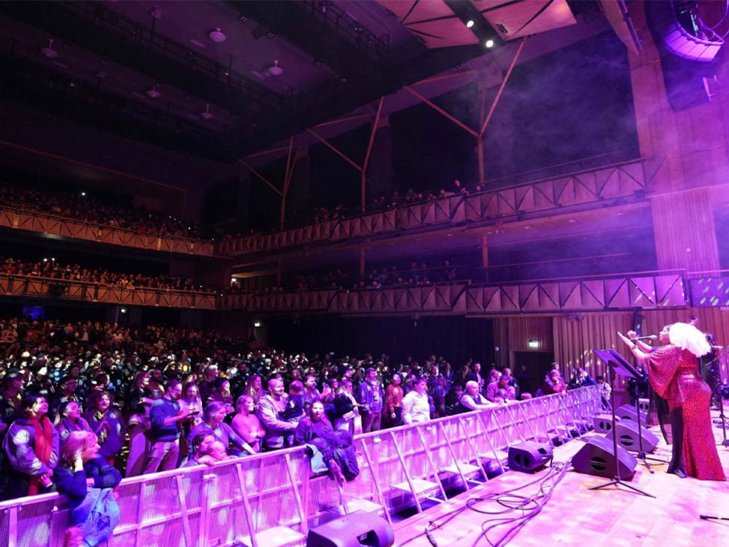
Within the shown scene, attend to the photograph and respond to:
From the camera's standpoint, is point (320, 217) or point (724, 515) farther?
point (320, 217)

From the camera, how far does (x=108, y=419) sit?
5.37 m

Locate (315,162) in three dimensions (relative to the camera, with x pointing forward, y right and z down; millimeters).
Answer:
(24283, -2613, -5873)

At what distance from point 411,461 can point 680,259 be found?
36.2 feet

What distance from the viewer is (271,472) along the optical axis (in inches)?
159

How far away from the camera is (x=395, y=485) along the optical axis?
5.04 metres

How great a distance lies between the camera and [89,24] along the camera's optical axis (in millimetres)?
13967

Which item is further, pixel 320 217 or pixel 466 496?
pixel 320 217

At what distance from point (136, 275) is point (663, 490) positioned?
77.6 feet

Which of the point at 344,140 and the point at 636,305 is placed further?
the point at 344,140

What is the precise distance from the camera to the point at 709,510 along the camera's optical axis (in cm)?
446

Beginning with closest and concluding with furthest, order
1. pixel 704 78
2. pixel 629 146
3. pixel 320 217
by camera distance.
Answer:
pixel 704 78, pixel 629 146, pixel 320 217

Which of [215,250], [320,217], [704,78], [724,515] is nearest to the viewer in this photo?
[724,515]

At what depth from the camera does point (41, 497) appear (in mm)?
2852

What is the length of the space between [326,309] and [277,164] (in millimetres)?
10497

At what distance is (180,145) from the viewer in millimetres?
20673

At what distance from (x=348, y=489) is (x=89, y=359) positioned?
403 inches

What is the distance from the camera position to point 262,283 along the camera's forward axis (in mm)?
27575

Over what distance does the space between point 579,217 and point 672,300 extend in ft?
12.5

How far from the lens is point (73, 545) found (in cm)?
285

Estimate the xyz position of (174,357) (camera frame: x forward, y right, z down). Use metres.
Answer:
(13.79, -5.77, 2.53)

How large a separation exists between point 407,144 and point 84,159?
16037 millimetres

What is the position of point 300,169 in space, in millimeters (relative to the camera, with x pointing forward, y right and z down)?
(24829, -3487, -5639)
